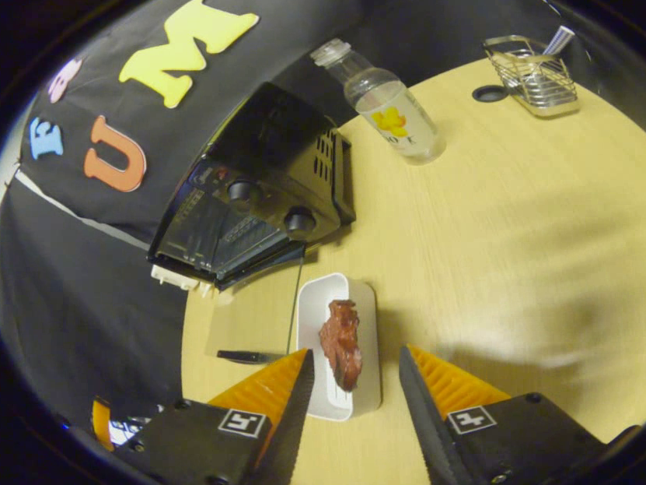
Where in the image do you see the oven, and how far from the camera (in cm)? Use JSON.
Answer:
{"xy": [256, 201], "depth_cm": 22.4}

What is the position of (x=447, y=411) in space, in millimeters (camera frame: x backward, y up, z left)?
(-67, -75, -47)

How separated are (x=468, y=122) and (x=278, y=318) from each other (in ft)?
1.36

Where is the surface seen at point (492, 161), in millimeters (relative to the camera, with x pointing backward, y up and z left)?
(-211, 104, -180)

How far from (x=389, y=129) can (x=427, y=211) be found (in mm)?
108

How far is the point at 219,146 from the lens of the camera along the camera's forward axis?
0.631 ft

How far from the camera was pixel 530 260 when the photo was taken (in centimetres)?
15.1

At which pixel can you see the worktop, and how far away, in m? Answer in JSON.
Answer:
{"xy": [536, 224], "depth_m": 0.156}

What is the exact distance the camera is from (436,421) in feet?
0.21

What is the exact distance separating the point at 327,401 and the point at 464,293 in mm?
177

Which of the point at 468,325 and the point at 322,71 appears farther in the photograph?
the point at 322,71

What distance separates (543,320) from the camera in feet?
0.41

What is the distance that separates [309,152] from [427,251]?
7.45 inches

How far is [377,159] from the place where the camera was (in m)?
0.35

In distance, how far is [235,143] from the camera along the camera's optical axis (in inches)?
8.19

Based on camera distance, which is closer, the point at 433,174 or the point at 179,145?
the point at 433,174

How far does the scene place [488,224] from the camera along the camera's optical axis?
0.19 metres

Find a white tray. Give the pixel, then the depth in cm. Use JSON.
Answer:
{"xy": [367, 388], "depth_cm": 17.6}

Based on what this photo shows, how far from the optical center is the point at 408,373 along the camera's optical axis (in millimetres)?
116

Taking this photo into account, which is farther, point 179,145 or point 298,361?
point 179,145
